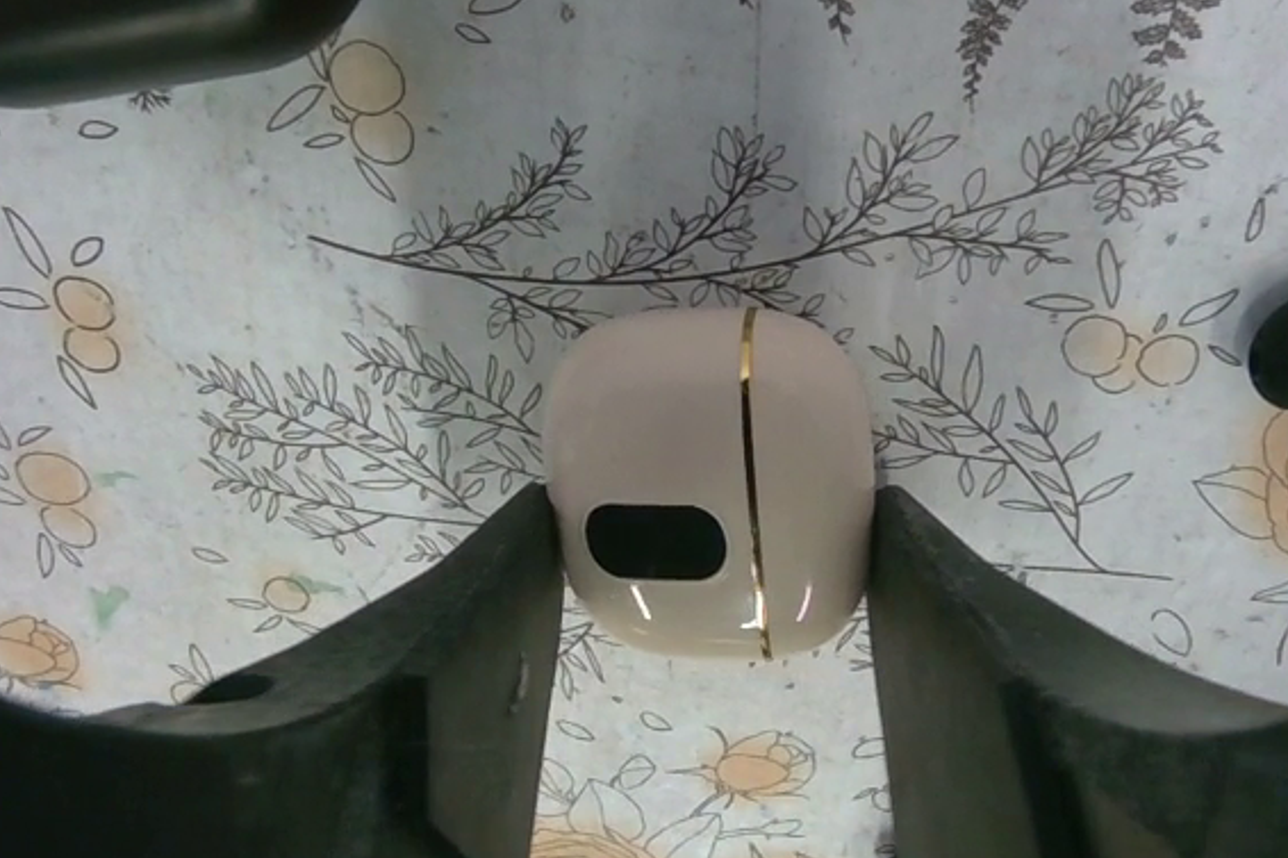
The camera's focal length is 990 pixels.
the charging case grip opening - 43 millimetres.
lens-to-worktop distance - 120 millimetres.
